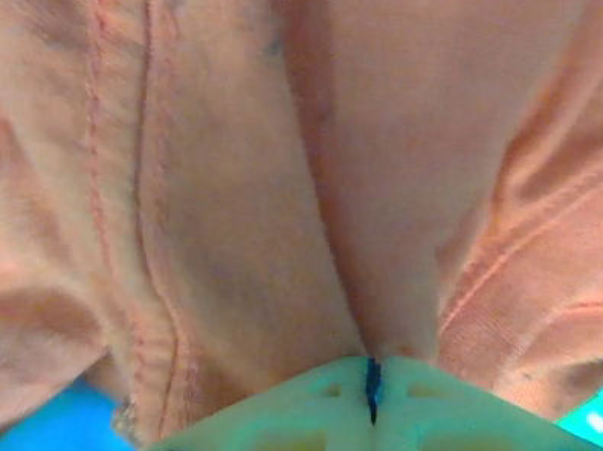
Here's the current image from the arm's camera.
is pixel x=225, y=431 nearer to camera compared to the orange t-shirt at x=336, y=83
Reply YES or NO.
YES

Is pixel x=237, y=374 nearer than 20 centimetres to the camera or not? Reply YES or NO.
YES

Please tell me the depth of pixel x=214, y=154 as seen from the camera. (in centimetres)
8.7

